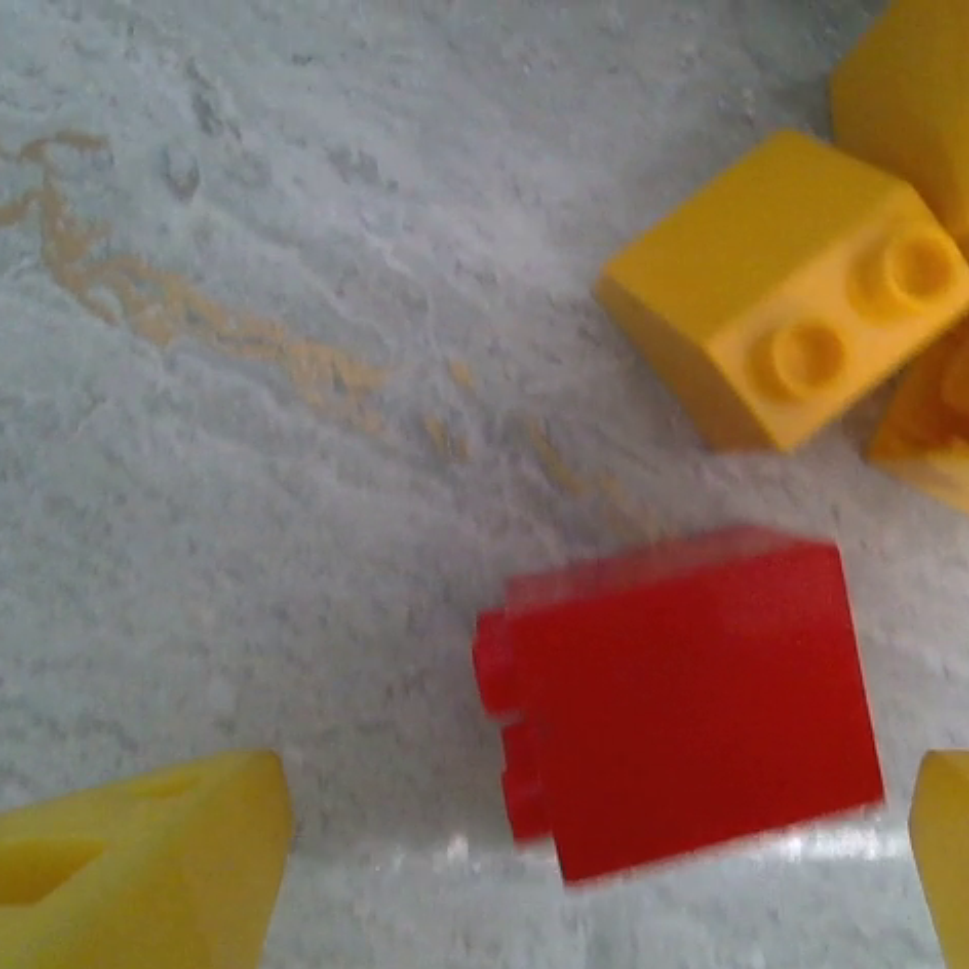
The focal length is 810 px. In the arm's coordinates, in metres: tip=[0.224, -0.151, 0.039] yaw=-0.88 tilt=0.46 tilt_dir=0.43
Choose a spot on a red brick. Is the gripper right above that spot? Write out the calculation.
Red brick: pixel (682, 701)
Going straight down, the gripper lands at: (600, 797)
Offset right in the picture ~ 0.008 m
Offset up in the picture ~ 0.011 m
Picture right, in the arm's axes = (cos(yaw), sin(yaw)) = (cos(-0.88), sin(-0.88)) = (0.637, -0.771)
Picture up, in the arm's axes = (-sin(yaw), cos(yaw)) = (0.771, 0.637)
Move = offset right * picture right + offset up * picture up = 0.008 * (0.637, -0.771) + 0.011 * (0.771, 0.637) = (0.014, 0.001) m
New position = tip + move = (0.224, -0.151) + (0.014, 0.001) = (0.238, -0.150) m
Length of the move = sqrt(0.014**2 + 0.001**2) = 0.014 m
Lined up (within 0.02 m)? 0.014 < 0.02, so yes
